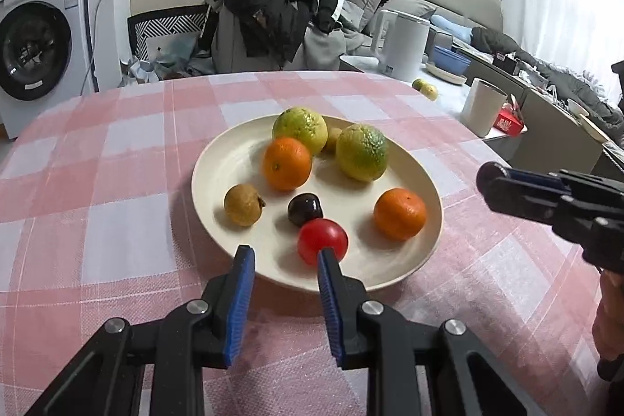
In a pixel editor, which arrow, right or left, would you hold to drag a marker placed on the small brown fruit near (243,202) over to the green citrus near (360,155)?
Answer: Right
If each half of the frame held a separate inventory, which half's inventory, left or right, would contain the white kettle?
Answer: Right
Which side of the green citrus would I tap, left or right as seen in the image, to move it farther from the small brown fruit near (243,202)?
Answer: Left
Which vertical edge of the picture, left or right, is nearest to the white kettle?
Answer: Right
